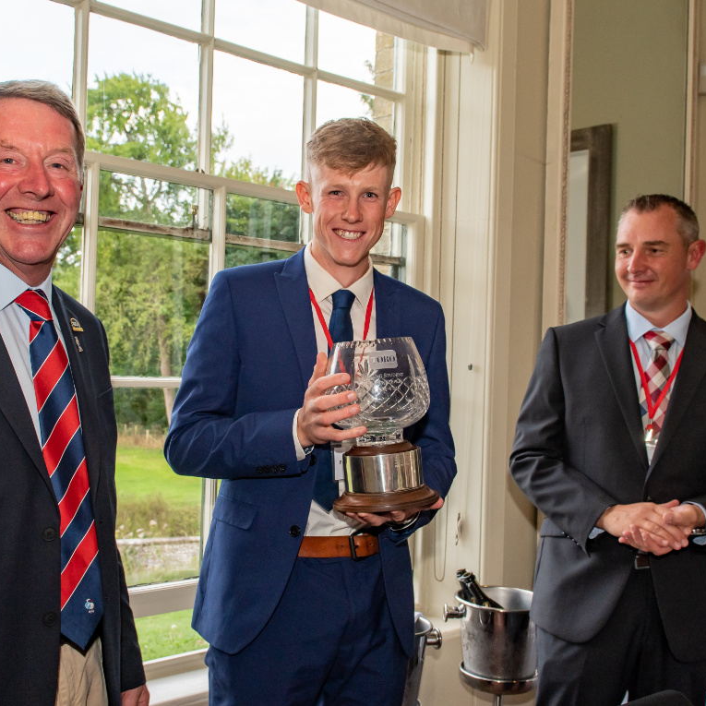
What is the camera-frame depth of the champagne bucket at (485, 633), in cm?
223.2
